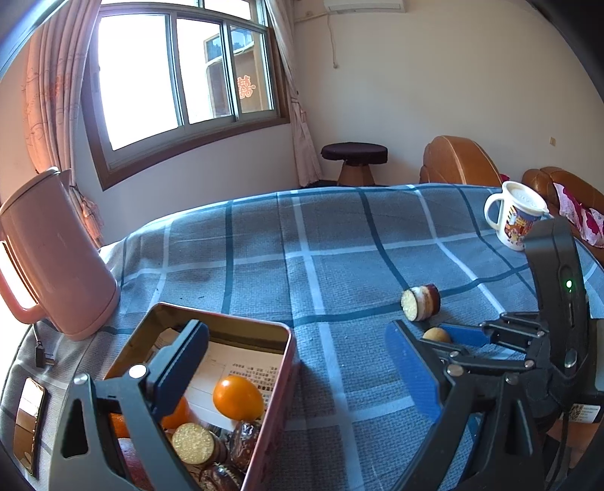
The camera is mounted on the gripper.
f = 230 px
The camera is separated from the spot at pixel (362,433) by 0.130 m.
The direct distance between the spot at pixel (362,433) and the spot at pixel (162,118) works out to 1.491 m.
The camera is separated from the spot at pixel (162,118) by 0.975 m.
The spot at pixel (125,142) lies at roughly 0.818 m from the camera.
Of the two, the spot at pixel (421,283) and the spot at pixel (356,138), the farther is the spot at pixel (356,138).
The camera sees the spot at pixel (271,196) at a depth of 0.351 m.
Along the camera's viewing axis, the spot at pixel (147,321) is 0.189 m out.
